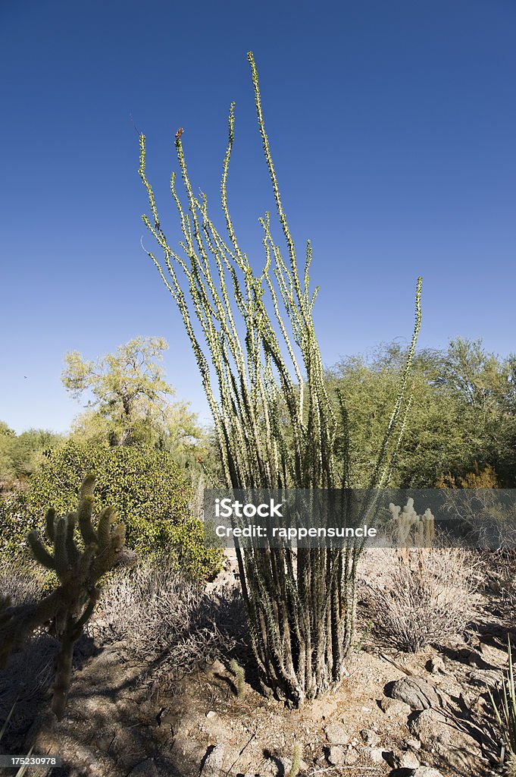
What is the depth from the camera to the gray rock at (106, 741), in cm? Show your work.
Edge pixels: (107, 729), (107, 752)
True span across the view ~ 12.5 cm
Span in the image = 752 - 729 = 23 px
Focal length ~ 460 px
Depth = focal length * true span / span in the image = 460 * 12.5 / 23 = 250.0 cm
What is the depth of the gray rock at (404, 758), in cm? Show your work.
Edge pixels: (385, 760), (419, 761)
True span across the view ~ 16.3 cm
Span in the image = sqrt((419 - 385)**2 + (761 - 760)**2) = 34 px
Depth = focal length * true span / span in the image = 460 * 16.3 / 34 = 220.5 cm
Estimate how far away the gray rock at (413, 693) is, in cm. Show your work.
Edge pixels: (394, 681), (440, 707)
True span across the view ~ 31.2 cm
Span in the image = sqrt((440 - 394)**2 + (707 - 681)**2) = 53 px
Depth = focal length * true span / span in the image = 460 * 31.2 / 53 = 270.8 cm
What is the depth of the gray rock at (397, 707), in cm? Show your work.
Edge pixels: (379, 703), (411, 712)
True span across the view ~ 19.0 cm
Span in the image = sqrt((411 - 379)**2 + (712 - 703)**2) = 33 px
Depth = focal length * true span / span in the image = 460 * 19.0 / 33 = 264.8 cm
